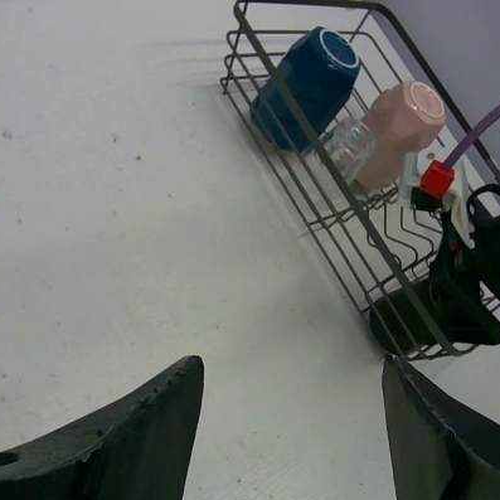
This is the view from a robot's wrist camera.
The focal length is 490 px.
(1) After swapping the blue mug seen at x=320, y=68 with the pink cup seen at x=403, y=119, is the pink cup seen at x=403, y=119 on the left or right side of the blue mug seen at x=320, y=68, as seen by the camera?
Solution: Left.
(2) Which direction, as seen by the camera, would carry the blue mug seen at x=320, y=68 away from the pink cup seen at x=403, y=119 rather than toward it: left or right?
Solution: Left.
